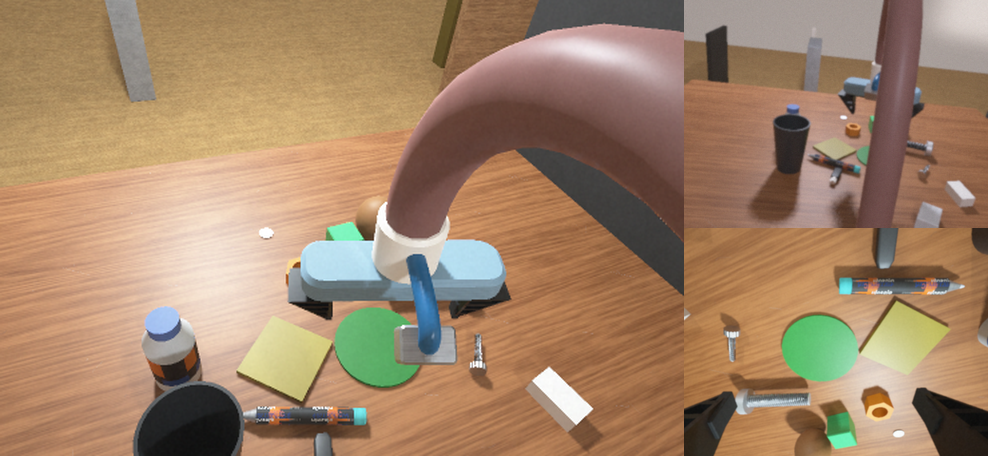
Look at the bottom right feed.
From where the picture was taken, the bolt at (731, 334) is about 19 centimetres away.
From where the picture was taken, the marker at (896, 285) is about 18 centimetres away.
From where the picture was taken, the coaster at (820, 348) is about 22 centimetres away.
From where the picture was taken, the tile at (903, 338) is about 22 centimetres away.
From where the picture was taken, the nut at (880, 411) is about 27 centimetres away.
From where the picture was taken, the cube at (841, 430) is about 26 centimetres away.
